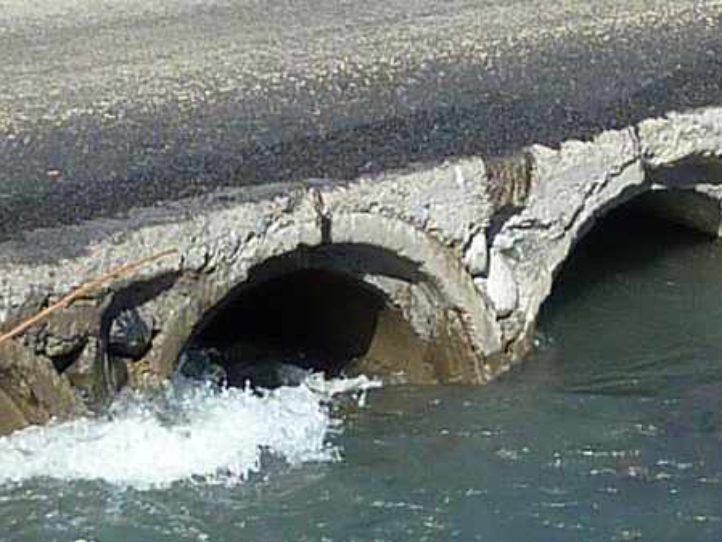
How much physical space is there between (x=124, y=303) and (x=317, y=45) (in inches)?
150

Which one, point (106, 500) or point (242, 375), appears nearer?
point (106, 500)

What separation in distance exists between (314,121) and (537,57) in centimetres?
218

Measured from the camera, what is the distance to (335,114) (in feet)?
46.2

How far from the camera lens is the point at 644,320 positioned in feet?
49.4

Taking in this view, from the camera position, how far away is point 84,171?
13.1 metres

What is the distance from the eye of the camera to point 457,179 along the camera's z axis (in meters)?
13.4

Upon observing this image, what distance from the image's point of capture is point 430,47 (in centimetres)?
1555

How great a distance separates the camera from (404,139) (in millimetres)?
13762

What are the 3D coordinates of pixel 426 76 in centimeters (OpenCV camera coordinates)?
(45, -134, 1489)

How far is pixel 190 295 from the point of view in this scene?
41.3ft

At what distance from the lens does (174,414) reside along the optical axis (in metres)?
12.9

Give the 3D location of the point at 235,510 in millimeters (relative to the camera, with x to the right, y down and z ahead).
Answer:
(-687, 1317, 12011)

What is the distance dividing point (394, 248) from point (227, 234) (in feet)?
3.91

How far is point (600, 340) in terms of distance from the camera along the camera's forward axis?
14684 mm

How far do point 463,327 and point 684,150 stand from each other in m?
2.09

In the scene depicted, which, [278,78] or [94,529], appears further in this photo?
[278,78]

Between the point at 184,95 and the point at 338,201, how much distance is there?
6.29 feet

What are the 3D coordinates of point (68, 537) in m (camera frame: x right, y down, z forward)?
(-1.55, 1.42, 11.69)

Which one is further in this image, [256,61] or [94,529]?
[256,61]

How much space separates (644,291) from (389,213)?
10.4 feet
